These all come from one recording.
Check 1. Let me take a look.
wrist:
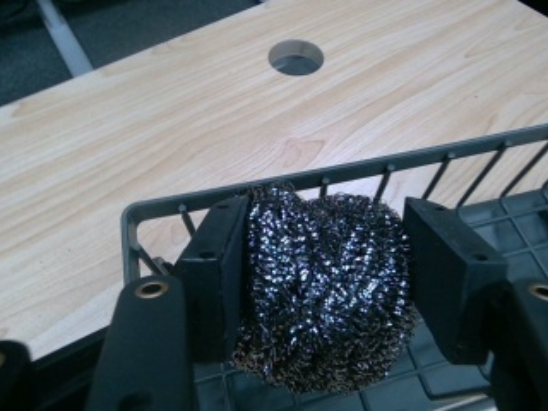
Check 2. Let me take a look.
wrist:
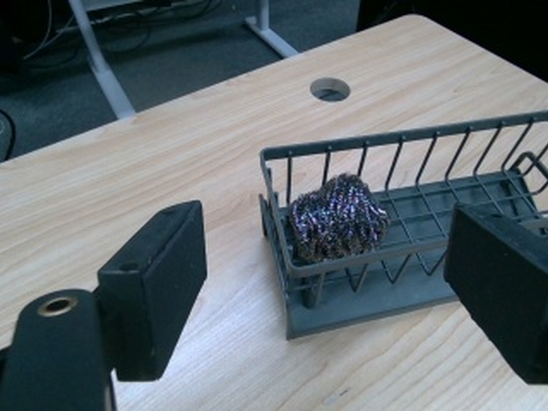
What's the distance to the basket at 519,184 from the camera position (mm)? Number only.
307
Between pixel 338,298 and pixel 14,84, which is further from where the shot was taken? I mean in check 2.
pixel 14,84
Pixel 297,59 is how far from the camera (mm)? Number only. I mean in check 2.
493
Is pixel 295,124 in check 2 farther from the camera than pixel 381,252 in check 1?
yes
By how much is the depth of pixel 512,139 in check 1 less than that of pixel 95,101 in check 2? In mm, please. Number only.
1309
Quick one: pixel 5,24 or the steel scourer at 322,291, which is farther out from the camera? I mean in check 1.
pixel 5,24
